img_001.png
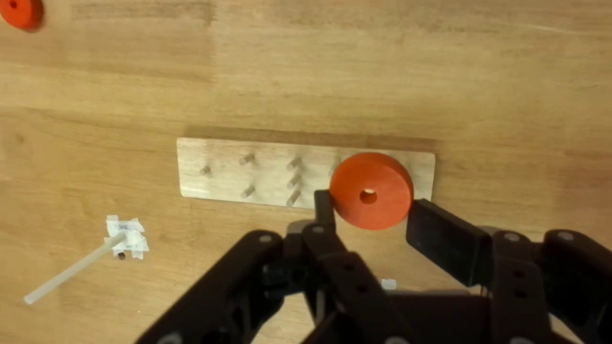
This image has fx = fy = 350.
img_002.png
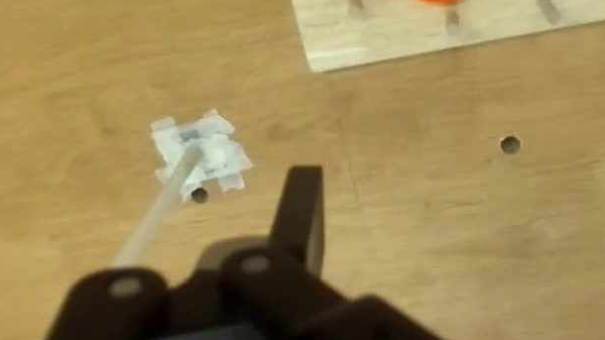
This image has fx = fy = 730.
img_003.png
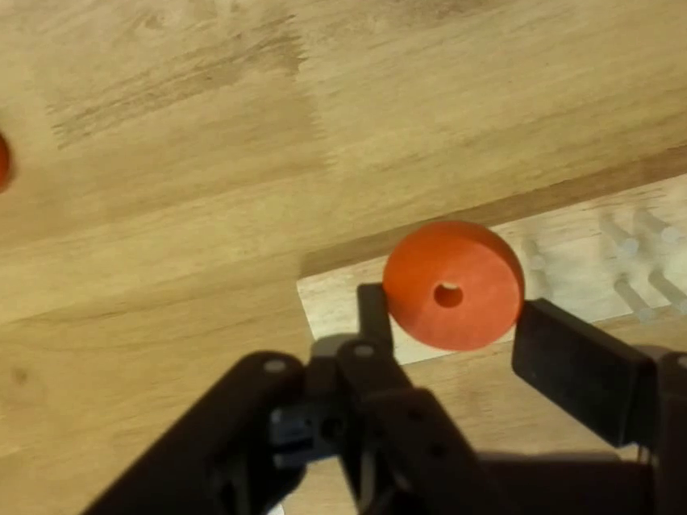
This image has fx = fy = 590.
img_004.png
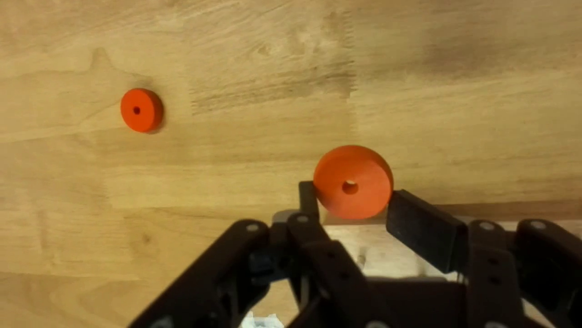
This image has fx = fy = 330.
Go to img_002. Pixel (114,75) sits 36.3 cm from the camera.
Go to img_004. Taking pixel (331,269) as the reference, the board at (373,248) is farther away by 15.0 cm.
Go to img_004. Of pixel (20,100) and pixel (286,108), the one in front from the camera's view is pixel (286,108).
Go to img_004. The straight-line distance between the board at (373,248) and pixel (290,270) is 13.5 cm.
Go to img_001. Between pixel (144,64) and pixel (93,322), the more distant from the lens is pixel (93,322).
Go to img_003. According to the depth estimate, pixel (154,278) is 30.9 cm from the camera.
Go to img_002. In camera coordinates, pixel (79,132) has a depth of 38.1 cm.
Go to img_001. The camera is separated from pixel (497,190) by 27.6 cm.
